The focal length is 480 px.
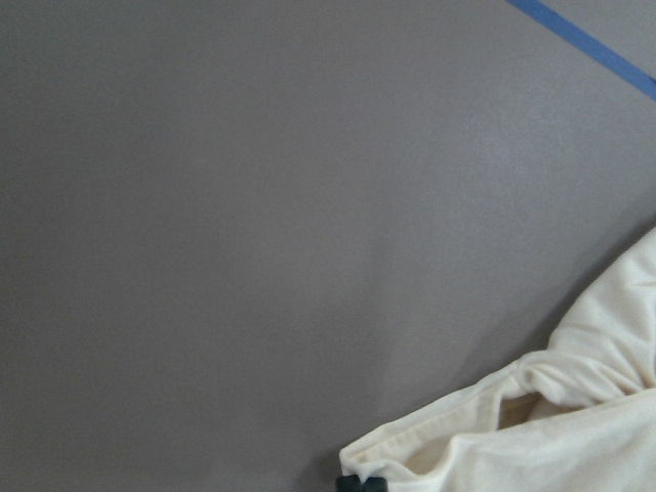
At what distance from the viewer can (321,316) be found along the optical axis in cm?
17.5

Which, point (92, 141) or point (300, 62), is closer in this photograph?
point (92, 141)

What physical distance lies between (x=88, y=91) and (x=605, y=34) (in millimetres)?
227

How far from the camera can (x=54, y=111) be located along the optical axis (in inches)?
6.50

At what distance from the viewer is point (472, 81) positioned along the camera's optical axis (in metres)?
0.204

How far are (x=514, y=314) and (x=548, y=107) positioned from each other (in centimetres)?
9.4

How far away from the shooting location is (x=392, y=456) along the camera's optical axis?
17.4 centimetres

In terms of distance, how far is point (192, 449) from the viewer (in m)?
0.159

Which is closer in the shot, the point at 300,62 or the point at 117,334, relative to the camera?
the point at 117,334

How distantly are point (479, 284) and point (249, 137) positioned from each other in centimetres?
10.7

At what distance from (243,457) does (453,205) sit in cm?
12.3

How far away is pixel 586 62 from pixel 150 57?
0.625 feet

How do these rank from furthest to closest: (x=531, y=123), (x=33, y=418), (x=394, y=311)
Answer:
(x=531, y=123)
(x=394, y=311)
(x=33, y=418)

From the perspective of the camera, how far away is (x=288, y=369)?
6.70 inches

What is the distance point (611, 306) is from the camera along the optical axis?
19.3 cm

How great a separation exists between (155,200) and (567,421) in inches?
6.77

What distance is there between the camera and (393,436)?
0.567 feet

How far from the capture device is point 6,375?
150 millimetres

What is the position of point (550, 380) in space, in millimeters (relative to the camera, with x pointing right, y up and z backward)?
(85, -50, -182)

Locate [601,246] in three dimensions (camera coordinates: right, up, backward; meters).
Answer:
(0.118, 0.001, -0.207)

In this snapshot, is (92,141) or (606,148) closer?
(92,141)

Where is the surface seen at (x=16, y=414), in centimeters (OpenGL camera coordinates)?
(-9.8, -5.2, -14.9)

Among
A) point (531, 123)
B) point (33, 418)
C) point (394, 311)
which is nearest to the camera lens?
point (33, 418)
